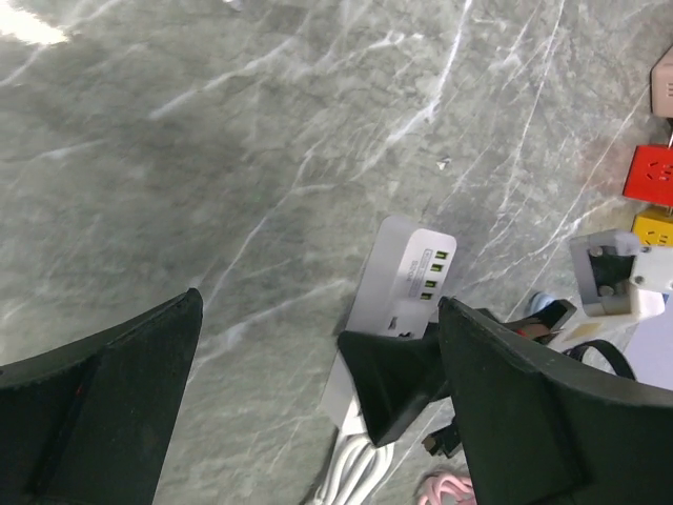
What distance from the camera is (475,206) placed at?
0.337 metres

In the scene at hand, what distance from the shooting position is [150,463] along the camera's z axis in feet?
0.362

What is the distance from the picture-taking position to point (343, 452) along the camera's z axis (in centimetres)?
33.9

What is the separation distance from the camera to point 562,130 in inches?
14.48

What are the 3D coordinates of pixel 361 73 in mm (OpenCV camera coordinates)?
(15, -106, 238)

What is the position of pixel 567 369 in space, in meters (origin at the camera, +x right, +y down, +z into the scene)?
(0.048, 0.024, 0.084)

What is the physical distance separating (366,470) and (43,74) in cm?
35.7

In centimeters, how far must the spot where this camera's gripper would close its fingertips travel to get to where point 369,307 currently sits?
14.1

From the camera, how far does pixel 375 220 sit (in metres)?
0.283

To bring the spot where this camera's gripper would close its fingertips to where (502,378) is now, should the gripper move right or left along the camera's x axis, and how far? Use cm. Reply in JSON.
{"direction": "right", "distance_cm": 4.4}

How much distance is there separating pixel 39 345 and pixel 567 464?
219mm

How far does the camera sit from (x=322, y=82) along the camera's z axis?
0.227m

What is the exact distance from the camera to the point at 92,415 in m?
0.083

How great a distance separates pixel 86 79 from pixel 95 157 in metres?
0.032

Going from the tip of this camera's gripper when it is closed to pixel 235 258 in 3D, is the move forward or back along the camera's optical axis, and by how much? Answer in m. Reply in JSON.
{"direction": "forward", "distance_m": 0.085}

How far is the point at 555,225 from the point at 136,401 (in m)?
0.425

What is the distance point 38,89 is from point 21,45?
0.051ft

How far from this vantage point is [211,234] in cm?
22.2

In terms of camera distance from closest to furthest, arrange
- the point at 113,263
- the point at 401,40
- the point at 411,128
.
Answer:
the point at 113,263 → the point at 401,40 → the point at 411,128

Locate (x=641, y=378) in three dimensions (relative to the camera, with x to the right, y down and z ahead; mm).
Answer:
(512, 205, 678)

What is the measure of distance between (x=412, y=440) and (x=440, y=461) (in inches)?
2.93

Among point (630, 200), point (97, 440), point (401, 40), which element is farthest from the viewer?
point (630, 200)

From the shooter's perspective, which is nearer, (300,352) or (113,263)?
(113,263)

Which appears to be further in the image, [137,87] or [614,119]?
[614,119]

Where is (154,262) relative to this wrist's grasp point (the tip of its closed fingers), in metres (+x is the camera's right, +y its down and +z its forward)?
(-0.087, -0.014, 0.061)

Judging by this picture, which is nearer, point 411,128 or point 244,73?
point 244,73

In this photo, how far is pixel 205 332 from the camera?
240mm
